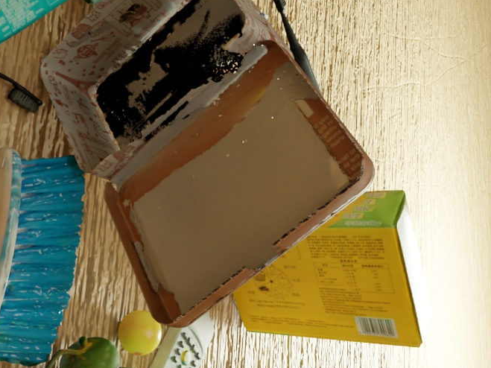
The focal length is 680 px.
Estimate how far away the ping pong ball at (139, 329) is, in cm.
62.9
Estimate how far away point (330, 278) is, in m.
0.730
